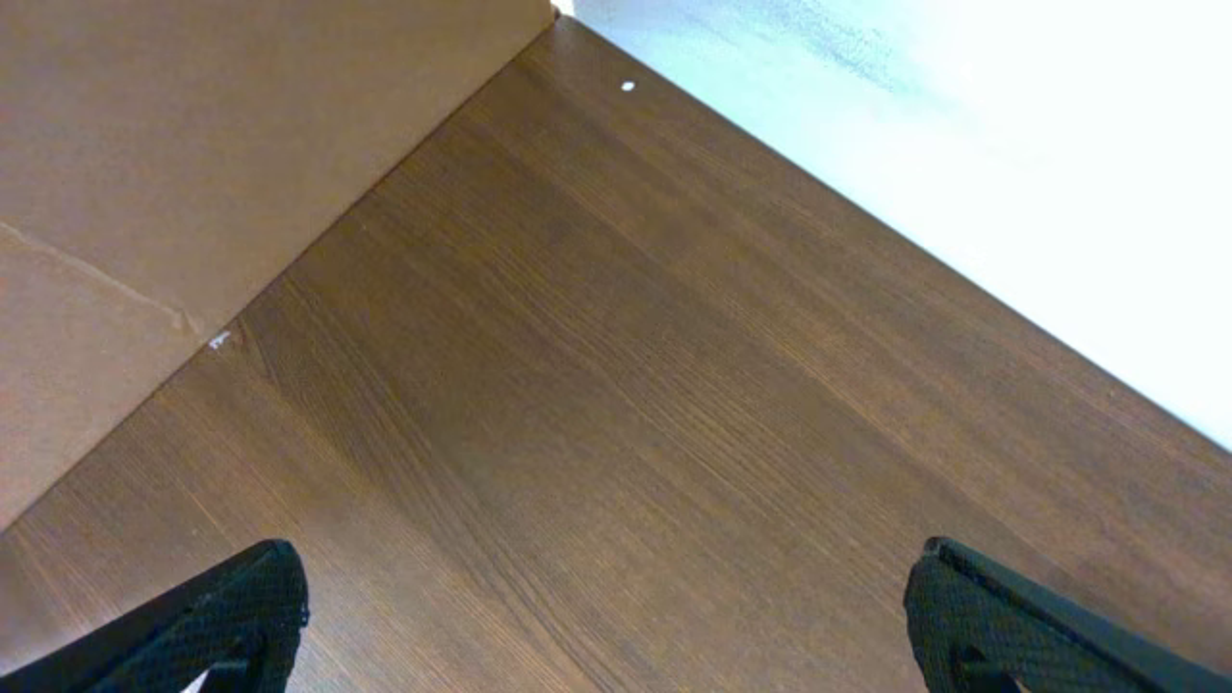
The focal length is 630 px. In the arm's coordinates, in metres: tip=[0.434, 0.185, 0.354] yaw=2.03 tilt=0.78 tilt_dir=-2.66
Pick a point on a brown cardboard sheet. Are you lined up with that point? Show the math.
Brown cardboard sheet: at (206, 118)
Where the gripper would land if it went straight down: (628, 562)
Offset right in the image ≈ -0.267 m
Offset up in the image ≈ 0.263 m
Image right, in the arm's axes = (cos(yaw), sin(yaw)) = (cos(2.03), sin(2.03)) = (-0.443, 0.896)
Image up, in the arm's axes = (-sin(yaw), cos(yaw)) = (-0.896, -0.443)
Move = offset right × image right + offset up × image up = -0.267 × (-0.443, 0.896) + 0.263 × (-0.896, -0.443) = (-0.117, -0.356) m
Target = tip + move = (0.434, 0.185) + (-0.117, -0.356) = (0.317, -0.171) m
Length of the move = √((-0.117)² + (-0.356)²) = 0.375 m
Lined up (within 0.02 m)? 0.375 ≥ 0.02, so no
